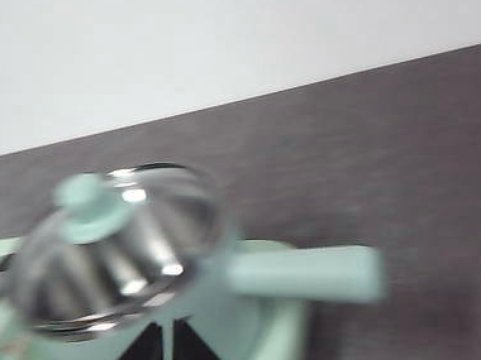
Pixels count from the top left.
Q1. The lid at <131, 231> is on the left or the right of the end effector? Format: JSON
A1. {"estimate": "left"}

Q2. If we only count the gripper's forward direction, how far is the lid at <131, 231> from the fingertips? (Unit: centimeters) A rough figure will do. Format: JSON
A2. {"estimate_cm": 22}

